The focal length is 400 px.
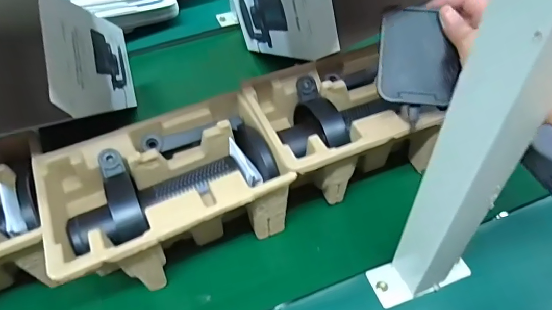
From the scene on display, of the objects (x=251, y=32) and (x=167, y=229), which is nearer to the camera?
(x=167, y=229)

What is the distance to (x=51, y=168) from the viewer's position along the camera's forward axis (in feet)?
1.30

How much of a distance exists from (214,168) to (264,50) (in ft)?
0.91

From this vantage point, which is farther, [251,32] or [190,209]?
[251,32]

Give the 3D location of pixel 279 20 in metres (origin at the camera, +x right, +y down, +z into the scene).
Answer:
(0.005, -0.179, 0.537)

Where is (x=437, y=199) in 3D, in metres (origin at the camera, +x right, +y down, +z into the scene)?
(0.121, 0.033, 0.301)

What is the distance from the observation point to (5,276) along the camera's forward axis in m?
0.42

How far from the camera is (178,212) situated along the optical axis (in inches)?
14.05

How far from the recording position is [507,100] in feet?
0.69

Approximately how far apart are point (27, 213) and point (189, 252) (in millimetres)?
163

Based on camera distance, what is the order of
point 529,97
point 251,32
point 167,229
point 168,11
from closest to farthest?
point 529,97
point 167,229
point 251,32
point 168,11

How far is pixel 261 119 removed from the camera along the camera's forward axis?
0.43 meters

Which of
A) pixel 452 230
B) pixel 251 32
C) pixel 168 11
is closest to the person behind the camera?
pixel 452 230

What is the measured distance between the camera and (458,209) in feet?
0.93

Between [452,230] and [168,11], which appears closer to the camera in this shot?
[452,230]

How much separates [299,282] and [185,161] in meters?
0.19

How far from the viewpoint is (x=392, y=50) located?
405mm

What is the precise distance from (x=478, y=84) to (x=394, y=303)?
0.25m

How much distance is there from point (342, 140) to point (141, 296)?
0.896 feet

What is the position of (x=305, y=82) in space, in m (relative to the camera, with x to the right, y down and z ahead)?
(0.034, -0.084, 0.465)

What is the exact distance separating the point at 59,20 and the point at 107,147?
0.12 m

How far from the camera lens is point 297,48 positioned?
1.720 feet

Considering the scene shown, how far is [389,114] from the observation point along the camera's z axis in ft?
1.38
